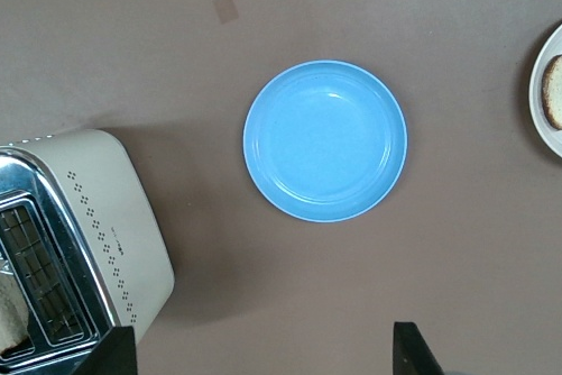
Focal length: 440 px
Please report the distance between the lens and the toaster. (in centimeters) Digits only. 38.9
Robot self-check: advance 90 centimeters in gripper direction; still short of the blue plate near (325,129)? no
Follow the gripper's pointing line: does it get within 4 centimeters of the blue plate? no
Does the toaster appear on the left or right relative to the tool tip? left
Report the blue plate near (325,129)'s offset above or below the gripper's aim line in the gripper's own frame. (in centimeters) 7.7 up
